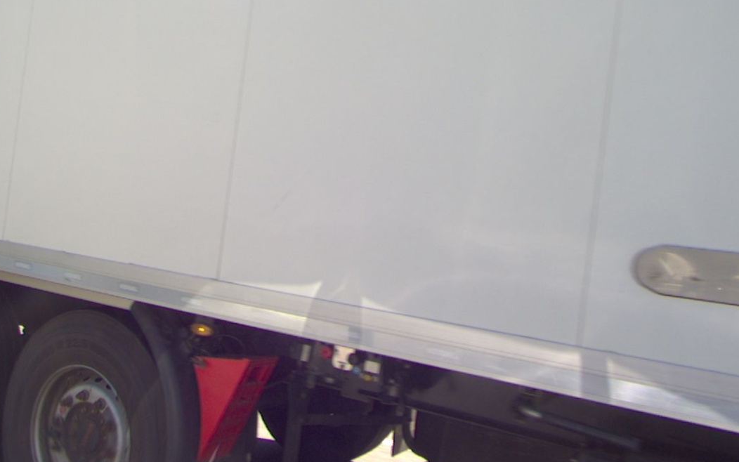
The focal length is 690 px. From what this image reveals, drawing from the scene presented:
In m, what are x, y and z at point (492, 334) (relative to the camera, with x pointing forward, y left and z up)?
(2.01, -0.34, -0.28)

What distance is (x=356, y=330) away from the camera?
2103mm

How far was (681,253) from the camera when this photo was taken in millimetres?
1846

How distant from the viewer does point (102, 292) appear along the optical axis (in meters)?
2.65

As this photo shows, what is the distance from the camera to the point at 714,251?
1.81 metres

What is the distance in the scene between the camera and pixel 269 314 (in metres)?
2.36

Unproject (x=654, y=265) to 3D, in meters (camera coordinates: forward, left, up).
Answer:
(1.86, -0.73, -0.09)

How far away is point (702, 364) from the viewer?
1798 mm

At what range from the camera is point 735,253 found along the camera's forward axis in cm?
180

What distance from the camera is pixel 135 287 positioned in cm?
260

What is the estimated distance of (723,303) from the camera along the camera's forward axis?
1799 mm
